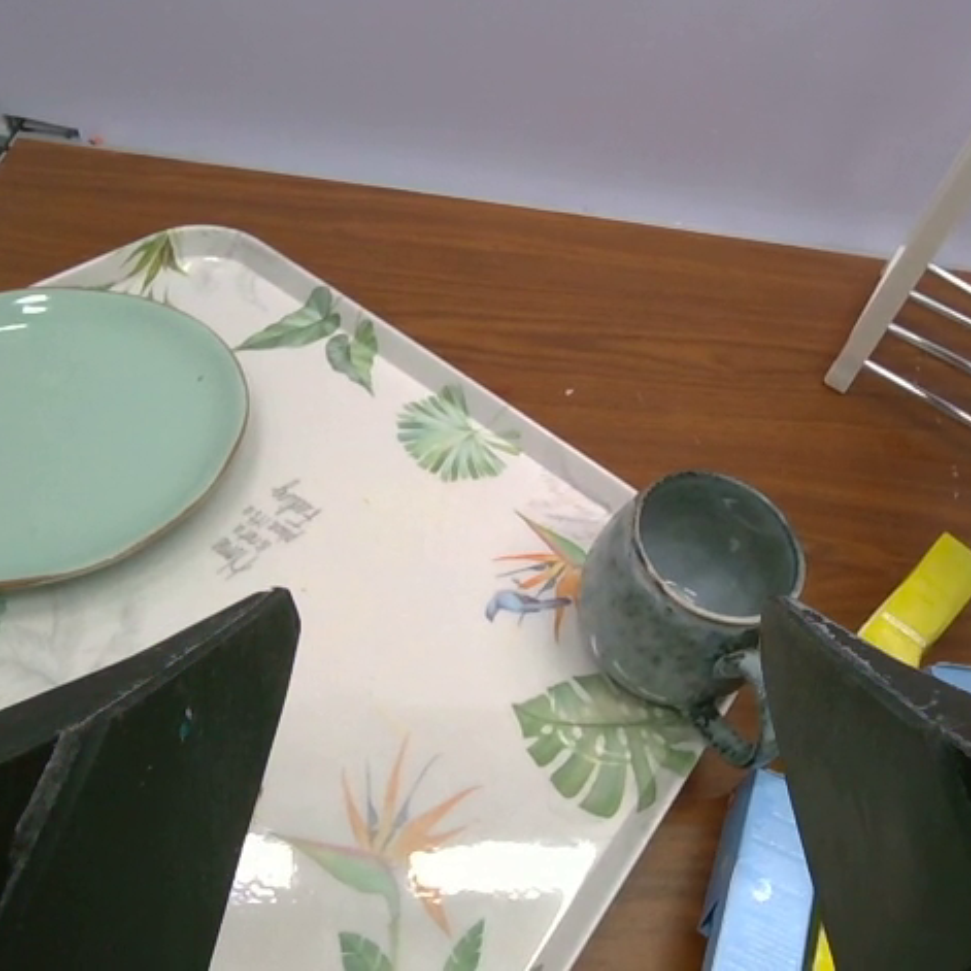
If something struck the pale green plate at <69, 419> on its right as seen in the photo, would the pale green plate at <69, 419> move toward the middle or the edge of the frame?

the edge

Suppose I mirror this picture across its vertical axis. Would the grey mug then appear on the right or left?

left

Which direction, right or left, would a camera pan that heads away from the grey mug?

left

